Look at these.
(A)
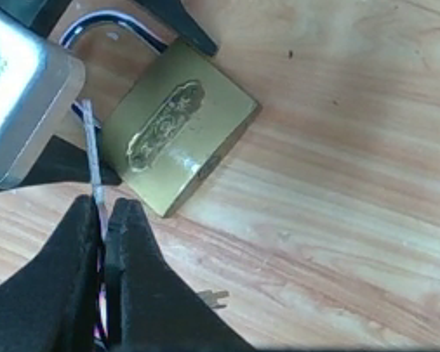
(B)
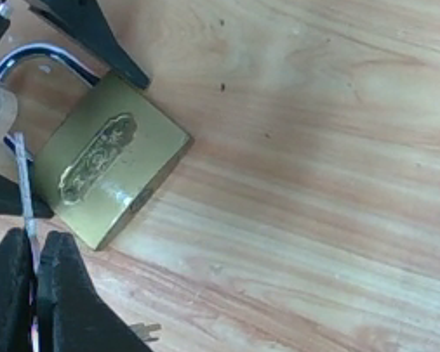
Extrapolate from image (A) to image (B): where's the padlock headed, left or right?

left

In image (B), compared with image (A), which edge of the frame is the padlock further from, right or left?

right

